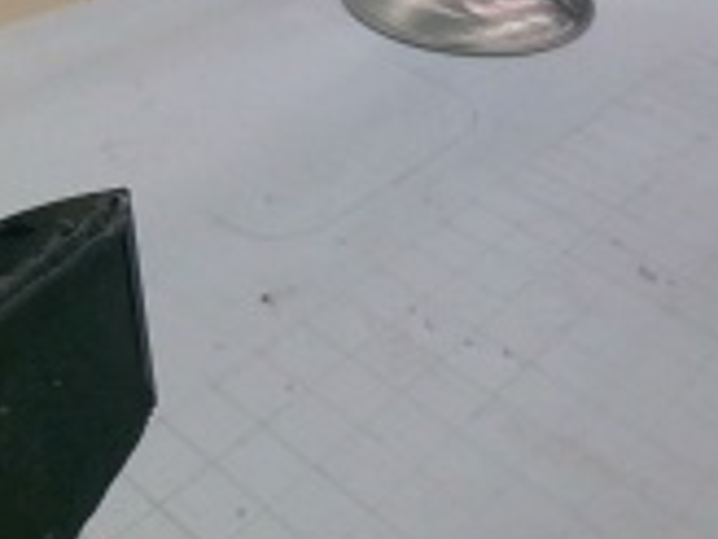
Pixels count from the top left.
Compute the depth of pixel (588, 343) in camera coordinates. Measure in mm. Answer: Close to 339 millimeters.
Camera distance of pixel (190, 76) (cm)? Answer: Maybe 47 centimeters.
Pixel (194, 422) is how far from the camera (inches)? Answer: Approximately 12 inches.
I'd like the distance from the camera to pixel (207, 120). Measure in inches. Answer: Around 17 inches.
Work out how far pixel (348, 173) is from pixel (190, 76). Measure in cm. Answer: They're about 11 centimeters apart.
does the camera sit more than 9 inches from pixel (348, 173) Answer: Yes
